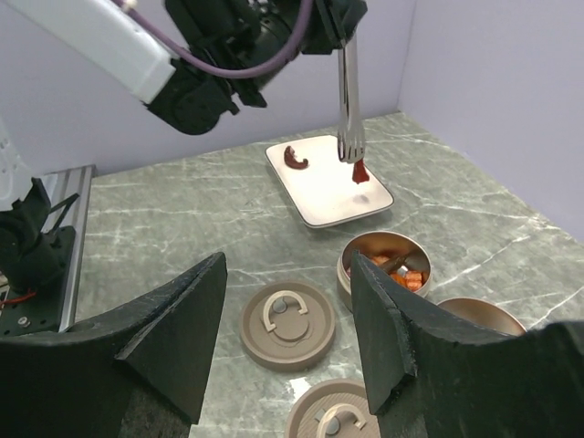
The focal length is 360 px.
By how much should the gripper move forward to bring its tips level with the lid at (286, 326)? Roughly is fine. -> Roughly 9 cm
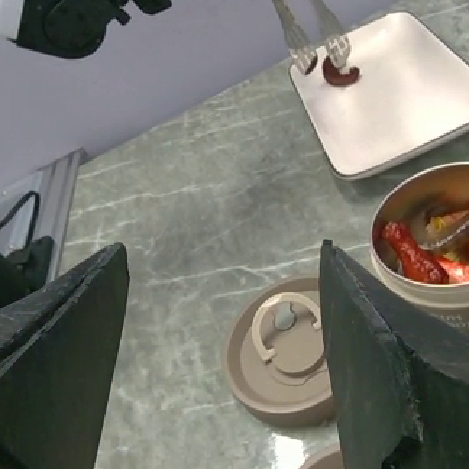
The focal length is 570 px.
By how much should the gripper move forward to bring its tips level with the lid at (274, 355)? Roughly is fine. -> Roughly 9 cm
